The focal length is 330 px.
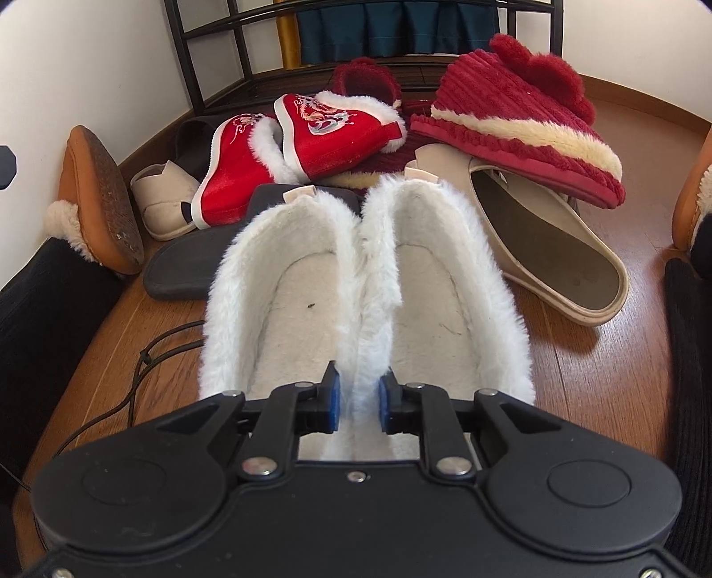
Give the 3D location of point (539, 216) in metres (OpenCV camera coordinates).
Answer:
(0.153, -0.064, 0.246)

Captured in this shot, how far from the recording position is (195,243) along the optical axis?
1.066 feet

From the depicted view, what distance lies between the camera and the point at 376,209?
15.0cm

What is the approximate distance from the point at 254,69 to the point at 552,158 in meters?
0.998

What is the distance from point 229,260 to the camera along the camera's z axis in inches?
6.10

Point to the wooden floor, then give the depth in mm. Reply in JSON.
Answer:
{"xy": [592, 356], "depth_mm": 203}

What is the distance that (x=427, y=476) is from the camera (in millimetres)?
54

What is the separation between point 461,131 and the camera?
217mm

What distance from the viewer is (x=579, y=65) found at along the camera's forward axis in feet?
2.286

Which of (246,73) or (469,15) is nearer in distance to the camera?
(469,15)

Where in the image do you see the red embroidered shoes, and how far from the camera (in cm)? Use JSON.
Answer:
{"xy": [294, 147], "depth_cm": 32.9}

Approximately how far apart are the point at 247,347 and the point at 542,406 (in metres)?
0.184

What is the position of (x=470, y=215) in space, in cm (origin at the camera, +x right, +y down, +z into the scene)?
(5.3, -3.7, 14.9)

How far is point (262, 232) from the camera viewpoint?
159 mm

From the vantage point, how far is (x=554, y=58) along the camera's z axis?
0.479 ft

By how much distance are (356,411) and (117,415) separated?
229 mm

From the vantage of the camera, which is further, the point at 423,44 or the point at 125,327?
the point at 423,44

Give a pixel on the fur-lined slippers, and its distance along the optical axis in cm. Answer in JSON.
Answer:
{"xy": [365, 276], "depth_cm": 13.8}

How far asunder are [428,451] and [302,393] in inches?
1.66

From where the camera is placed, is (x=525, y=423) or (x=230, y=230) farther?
(x=230, y=230)
